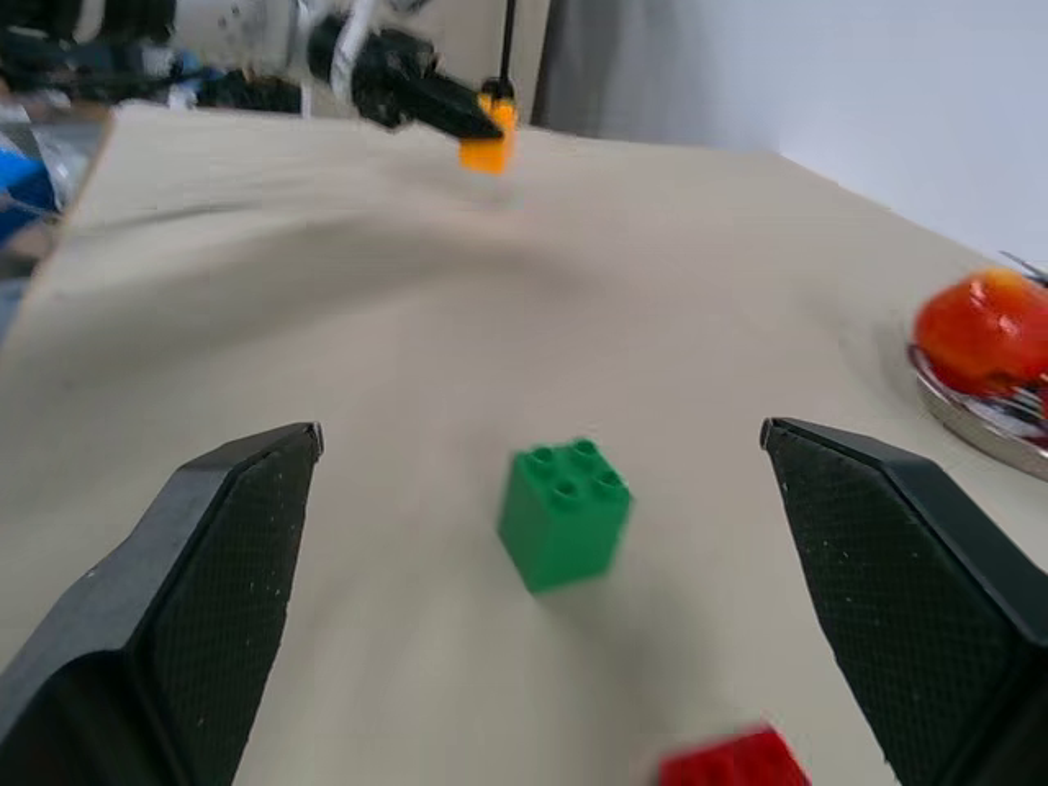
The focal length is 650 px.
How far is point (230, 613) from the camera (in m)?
0.069
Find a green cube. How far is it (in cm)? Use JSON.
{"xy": [565, 506], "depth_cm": 20.0}
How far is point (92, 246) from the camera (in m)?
0.374
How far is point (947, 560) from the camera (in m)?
0.063
